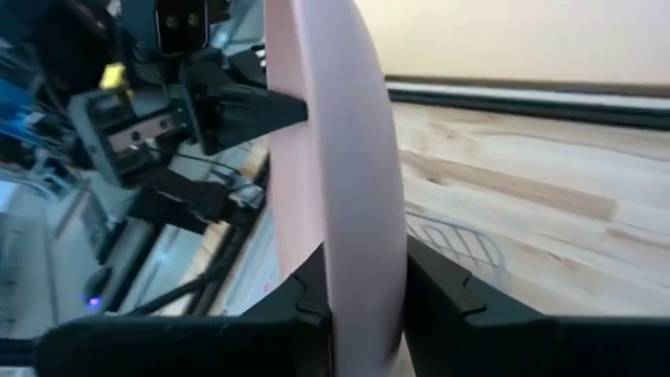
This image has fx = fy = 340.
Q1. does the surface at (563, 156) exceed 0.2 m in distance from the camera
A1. yes

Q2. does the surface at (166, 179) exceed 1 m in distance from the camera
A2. no

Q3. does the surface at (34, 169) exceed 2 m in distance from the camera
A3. yes

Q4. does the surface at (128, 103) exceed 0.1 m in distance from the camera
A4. yes

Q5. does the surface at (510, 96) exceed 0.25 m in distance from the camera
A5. yes

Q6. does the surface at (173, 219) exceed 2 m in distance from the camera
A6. no

